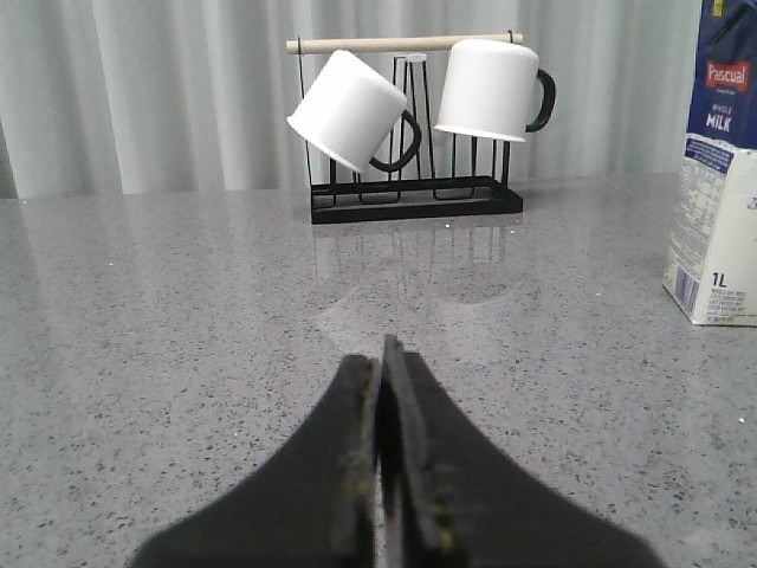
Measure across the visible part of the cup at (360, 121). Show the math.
Actual size ≈ 8.5 cm
Edge pixels: (333, 158), (389, 83)
Apparent size = √((389 − 333)² + (158 − 83)²) = 94 px
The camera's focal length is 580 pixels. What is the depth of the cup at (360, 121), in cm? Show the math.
Distance = focal length × actual size / apparent size = 580 × 8.5 / 94 = 52.4 cm
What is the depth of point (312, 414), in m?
0.084
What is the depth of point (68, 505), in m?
0.232
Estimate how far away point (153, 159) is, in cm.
74.2
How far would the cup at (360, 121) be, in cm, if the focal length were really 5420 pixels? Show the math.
Distance = focal length × actual size / apparent size = 5420 × 8.5 / 94 = 490.1 cm
